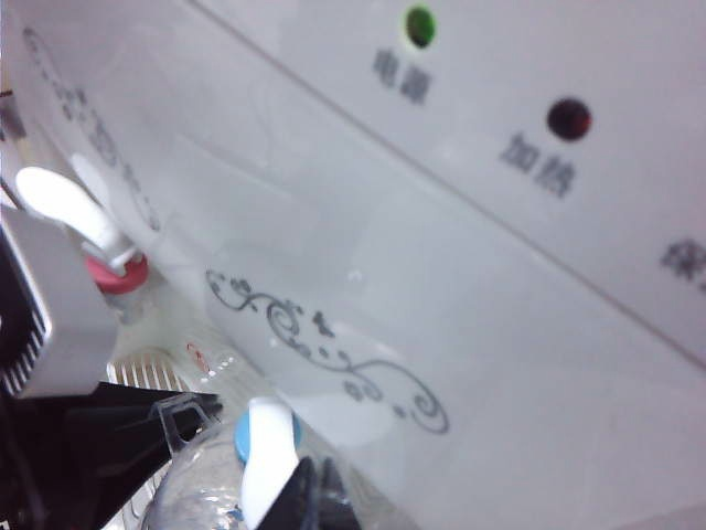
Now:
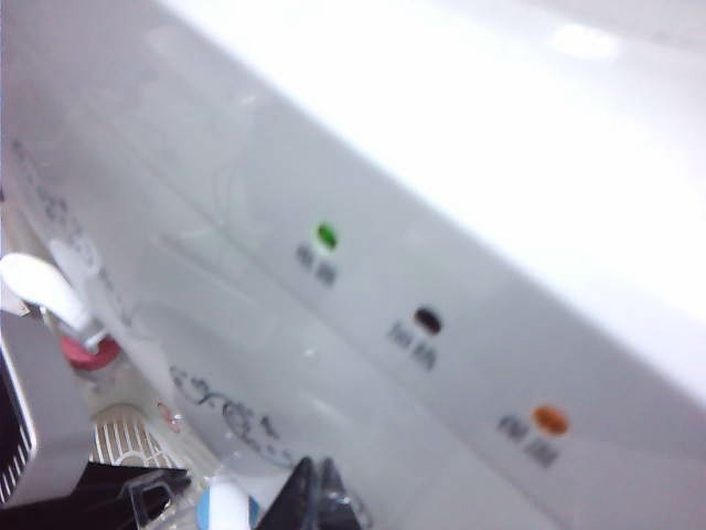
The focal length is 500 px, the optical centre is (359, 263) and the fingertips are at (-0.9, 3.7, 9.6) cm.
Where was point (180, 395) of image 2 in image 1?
[217, 303]
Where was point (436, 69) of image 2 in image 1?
out of view
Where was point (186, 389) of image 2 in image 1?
[225, 294]
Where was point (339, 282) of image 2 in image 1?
[435, 90]
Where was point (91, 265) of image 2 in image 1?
[114, 166]
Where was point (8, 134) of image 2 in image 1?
[15, 18]
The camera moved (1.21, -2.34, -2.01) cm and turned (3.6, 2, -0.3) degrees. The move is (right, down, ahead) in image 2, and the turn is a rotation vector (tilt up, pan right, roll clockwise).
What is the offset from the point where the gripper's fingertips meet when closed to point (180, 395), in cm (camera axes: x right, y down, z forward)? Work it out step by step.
Match in image 1: (217, 303)
Lens distortion: small
With the camera's turn undone = (217, 303) rotated by (-3.6, -2, 0.3) degrees = (197, 335)
Shift in y = 335 - 395 = -60 px
Pixels from centre = 335 - 263 = 72 px
Depth = (focal length * move down - pixels from centre * move ahead) / shift = (500 * (-2.34) - 72 * (-2.01)) / (-60) = (-1170 - (-144.72)) / (-60) = -1025.28 / (-60) = 17.1 cm
Right of the camera = (x - centre x) * depth / focal length = (180 - 359) * 17.1 / 500 = -6.1 cm
Down from the camera = (y - centre y) * depth / focal length = (395 - 263) * 17.1 / 500 = 4.5 cm
Offset = (right, down, depth) - fingertips = (-6.1, 4.5, 17.1) - (-0.9, 3.7, 9.6) = (-5.2, 0.8, 7.5) cm
If I closed now, would that point be between the fingertips? no
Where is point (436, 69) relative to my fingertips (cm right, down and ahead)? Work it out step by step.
Match in image 1: out of view, so can't triangulate
Depth: about 9.1 cm
Right of the camera = (x - centre x) * depth / focal length = (436 - 359) * 9.1 / 500 = 1.4 cm
Down from the camera = (y - centre y) * depth / focal length = (69 - 263) * 9.1 / 500 = -3.5 cm
Offset = (right, down, depth) - fingertips = (1.4, -3.5, 9.1) - (-0.9, 3.7, 9.6) = (2.3, -7.2, -0.5) cm
If I closed now, would that point be between the fingertips? no
